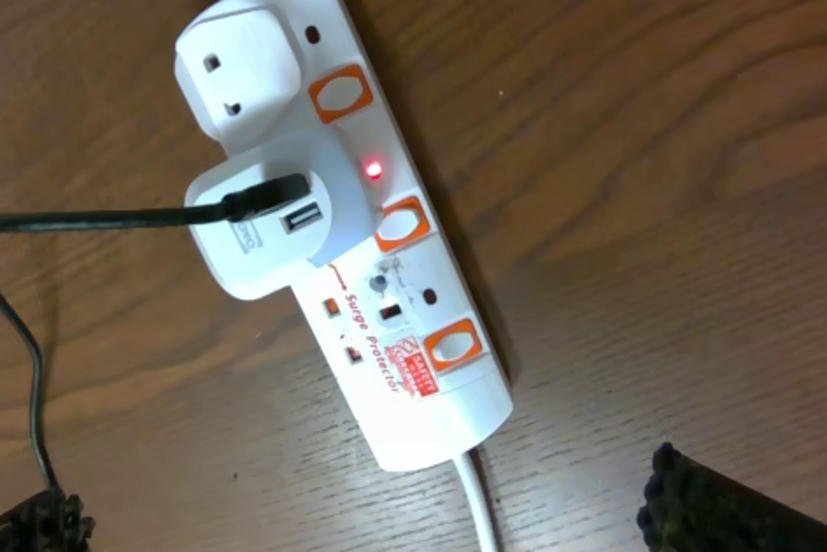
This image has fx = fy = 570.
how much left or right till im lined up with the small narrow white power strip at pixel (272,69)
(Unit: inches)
left: 1.0 inches
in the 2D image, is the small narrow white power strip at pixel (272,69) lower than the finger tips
no
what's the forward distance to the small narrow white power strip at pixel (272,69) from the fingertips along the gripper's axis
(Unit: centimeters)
15.9 centimeters
